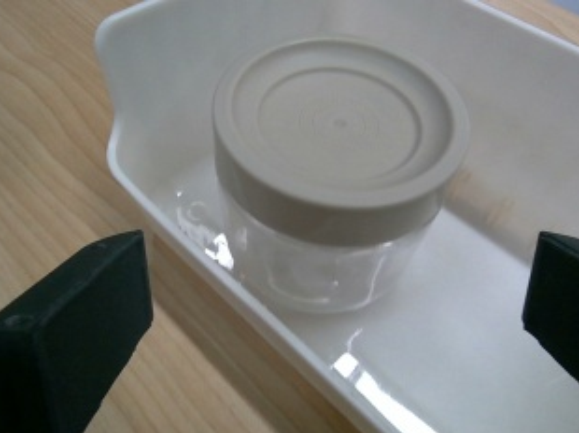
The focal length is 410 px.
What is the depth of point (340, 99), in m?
0.13
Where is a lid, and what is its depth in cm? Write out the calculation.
Position in the image: (340, 120)
Edge pixels: (217, 141), (466, 141)
Size in the image = 466 - 217 = 249 px
Actual size ≈ 7.2 cm
Depth = focal length * actual size / size in the image = 410 * 7.2 / 249 = 11.9 cm
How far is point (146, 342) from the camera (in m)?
0.17
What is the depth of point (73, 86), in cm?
25.7
